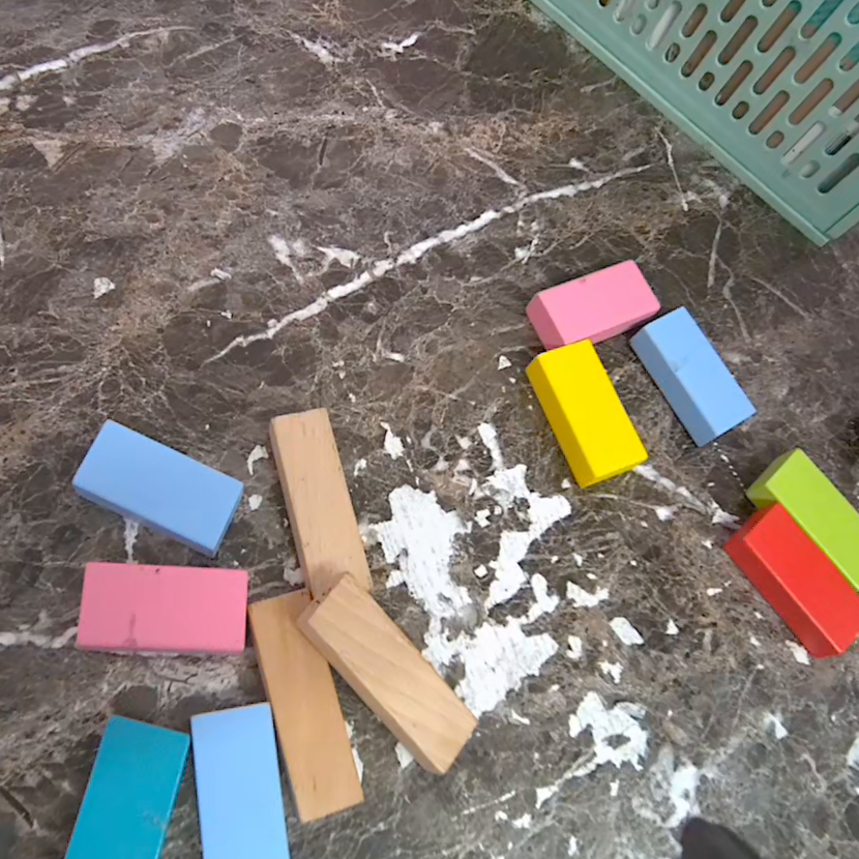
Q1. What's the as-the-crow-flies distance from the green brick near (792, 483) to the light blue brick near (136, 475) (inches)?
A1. 11.7 in

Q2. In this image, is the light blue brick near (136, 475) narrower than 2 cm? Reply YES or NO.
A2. NO

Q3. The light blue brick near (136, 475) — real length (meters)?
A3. 0.061 m

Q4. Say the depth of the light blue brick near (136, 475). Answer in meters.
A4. 0.274 m

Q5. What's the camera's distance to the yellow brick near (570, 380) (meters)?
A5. 0.321 m

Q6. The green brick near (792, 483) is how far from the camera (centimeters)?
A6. 32.5 cm

